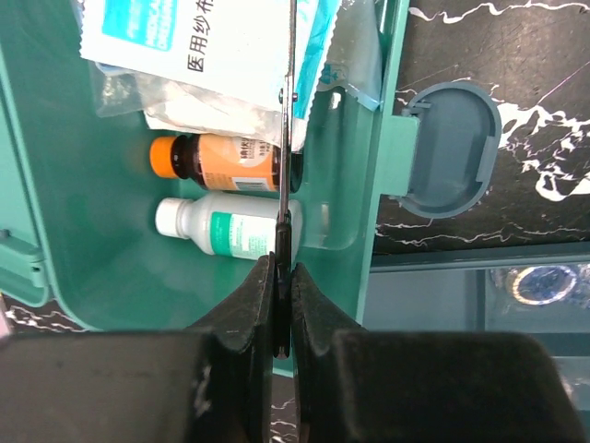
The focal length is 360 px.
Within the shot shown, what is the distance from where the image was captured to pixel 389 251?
268 mm

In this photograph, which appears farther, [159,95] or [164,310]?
[164,310]

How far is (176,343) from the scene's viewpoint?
3.3cm

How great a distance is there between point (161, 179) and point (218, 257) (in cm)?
6.8

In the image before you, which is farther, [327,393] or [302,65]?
[302,65]

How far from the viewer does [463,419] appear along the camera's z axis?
2.9cm

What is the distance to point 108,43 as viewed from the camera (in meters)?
0.15

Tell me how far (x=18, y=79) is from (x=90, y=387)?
165mm

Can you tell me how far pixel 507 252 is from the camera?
9.17 inches

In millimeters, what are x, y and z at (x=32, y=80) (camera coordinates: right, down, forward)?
(-109, -61, 152)

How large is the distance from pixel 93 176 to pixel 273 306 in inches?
5.69

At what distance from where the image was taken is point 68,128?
0.567 ft

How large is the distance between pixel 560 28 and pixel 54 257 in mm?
293

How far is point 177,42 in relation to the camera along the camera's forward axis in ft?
0.50

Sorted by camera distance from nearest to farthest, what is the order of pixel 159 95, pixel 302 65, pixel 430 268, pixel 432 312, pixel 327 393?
1. pixel 327 393
2. pixel 302 65
3. pixel 159 95
4. pixel 430 268
5. pixel 432 312

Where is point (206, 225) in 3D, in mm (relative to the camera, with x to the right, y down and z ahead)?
(-55, 1, 243)

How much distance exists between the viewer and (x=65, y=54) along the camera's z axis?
0.544 ft

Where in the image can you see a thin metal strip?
(286, 235)
